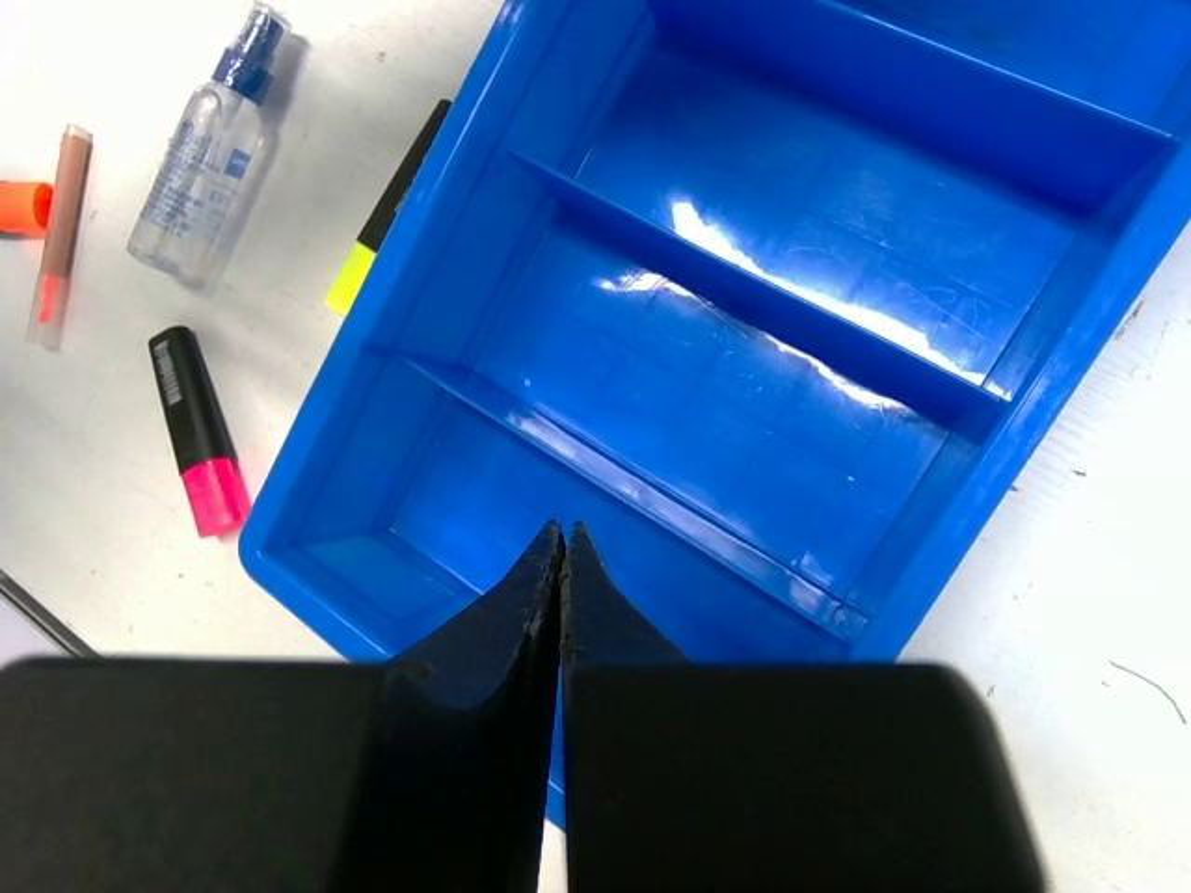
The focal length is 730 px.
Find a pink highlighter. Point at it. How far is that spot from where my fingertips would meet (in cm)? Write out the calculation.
Where the fingertips would meet: at (564, 538), depth ~ 14.9 cm
Pink highlighter: at (196, 449), depth ~ 35.1 cm
Forward = object depth - fingertip depth = 35.1 - 14.9 = 20.2 cm
Right of the fingertips ~ -18.7 cm
Down from the fingertips ~ -2.1 cm
Distance = sqrt(forward**2 + right**2 + down**2) = sqrt(20.2**2 + (-18.7)**2 + (-2.1)**2) = 27.6 cm
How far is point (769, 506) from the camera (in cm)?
28.0
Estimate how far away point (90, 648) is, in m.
0.39
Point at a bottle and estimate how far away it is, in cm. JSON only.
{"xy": [207, 151], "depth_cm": 33.9}
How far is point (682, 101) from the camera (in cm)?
29.1
